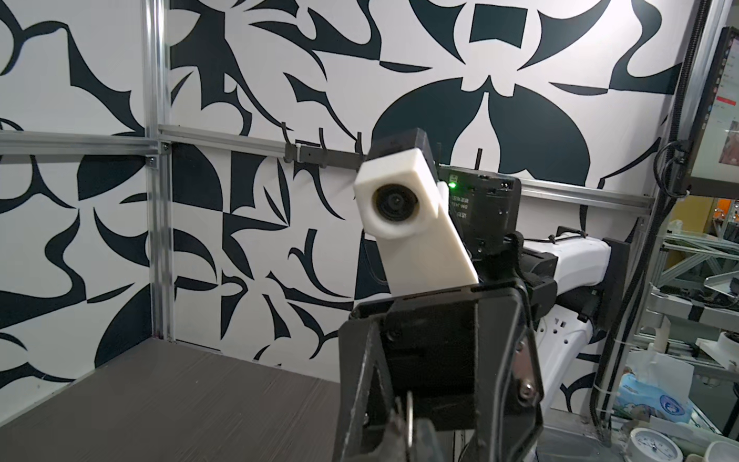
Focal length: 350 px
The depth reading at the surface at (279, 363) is eight hundred seventy-nine millimetres.
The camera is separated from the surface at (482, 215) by two hundred forty-one millimetres.
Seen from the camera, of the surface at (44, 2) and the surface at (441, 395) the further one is the surface at (44, 2).
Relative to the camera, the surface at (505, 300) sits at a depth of one hundred sixty-one millimetres.
